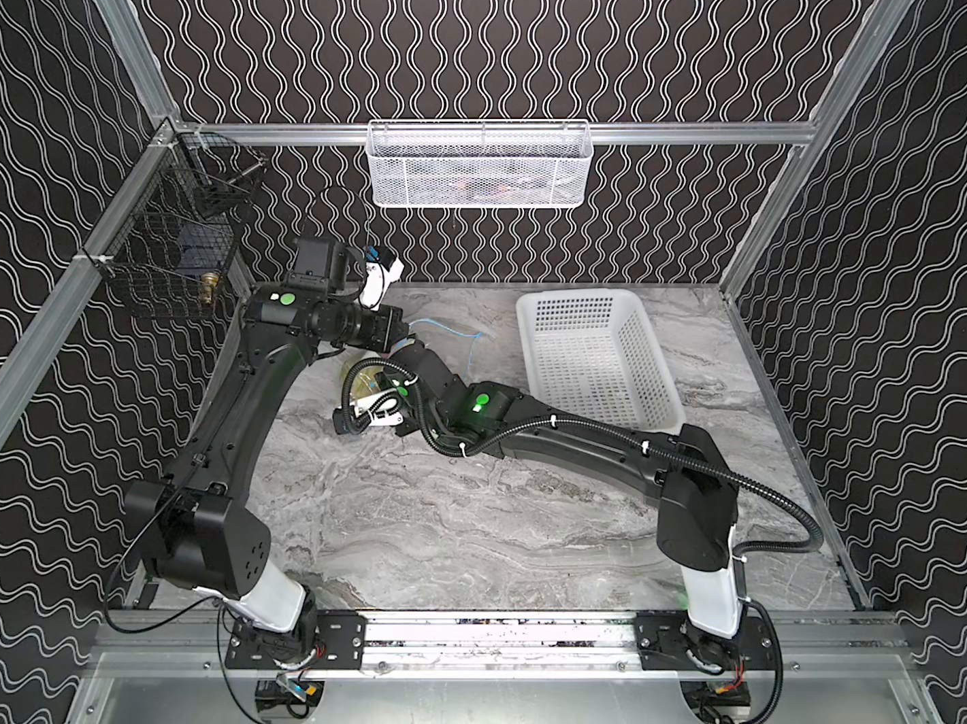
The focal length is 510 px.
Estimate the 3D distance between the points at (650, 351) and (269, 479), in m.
0.762
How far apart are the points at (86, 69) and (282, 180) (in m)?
0.362
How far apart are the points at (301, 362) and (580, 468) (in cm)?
31.5
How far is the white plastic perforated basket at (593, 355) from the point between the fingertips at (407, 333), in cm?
47.9
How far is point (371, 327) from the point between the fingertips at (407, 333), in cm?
11.0
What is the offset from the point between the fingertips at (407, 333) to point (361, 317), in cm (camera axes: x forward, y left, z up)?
-11.7, 4.9, 2.0
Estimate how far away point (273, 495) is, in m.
0.905
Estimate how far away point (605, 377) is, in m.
1.060
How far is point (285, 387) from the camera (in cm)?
53.2
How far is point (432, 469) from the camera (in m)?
0.937
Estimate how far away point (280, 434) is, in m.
0.983
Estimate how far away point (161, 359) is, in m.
0.927
